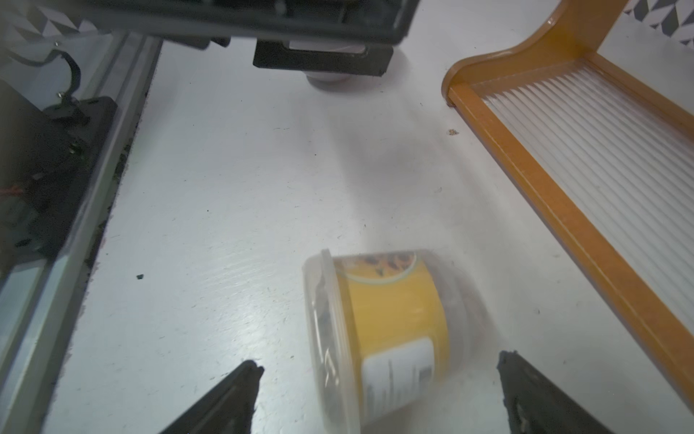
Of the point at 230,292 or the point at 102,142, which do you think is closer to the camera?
the point at 230,292

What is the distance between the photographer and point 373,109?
0.275m

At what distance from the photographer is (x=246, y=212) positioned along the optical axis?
0.210 meters

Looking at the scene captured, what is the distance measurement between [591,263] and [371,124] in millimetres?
212

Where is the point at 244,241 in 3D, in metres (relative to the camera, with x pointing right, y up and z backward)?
(-0.096, -0.013, -0.196)

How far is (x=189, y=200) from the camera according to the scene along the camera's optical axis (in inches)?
8.60

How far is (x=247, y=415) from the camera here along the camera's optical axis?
0.087m

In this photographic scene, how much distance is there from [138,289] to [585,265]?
1.030ft

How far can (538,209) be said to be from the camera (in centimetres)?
18.3

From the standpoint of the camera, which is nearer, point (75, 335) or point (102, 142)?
point (75, 335)

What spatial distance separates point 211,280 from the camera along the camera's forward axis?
0.181 metres

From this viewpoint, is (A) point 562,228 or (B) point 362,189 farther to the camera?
(B) point 362,189

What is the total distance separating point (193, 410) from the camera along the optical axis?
67 mm

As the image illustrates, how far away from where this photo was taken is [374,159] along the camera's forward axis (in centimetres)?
23.7

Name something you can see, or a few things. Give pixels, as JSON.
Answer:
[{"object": "seed container", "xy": [398, 300]}]

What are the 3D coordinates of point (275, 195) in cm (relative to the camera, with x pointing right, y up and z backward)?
(-7.8, 2.5, -21.8)

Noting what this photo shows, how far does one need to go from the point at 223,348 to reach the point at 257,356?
24mm

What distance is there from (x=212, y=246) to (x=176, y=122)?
0.173 m
